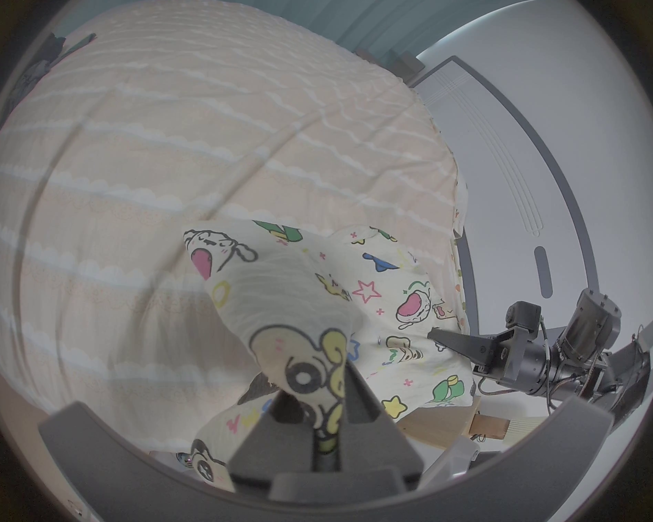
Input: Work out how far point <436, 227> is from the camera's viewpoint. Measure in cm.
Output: Its depth is about 37 centimeters.
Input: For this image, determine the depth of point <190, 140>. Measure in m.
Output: About 0.15 meters from the camera.
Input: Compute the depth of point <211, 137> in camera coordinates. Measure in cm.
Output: I'd say 16 centimeters.
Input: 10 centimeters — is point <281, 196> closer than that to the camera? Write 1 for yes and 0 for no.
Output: 0
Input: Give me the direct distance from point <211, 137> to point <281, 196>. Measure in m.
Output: Best guess: 0.11 meters.
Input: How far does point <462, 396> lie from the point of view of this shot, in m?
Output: It's 0.12 meters away.
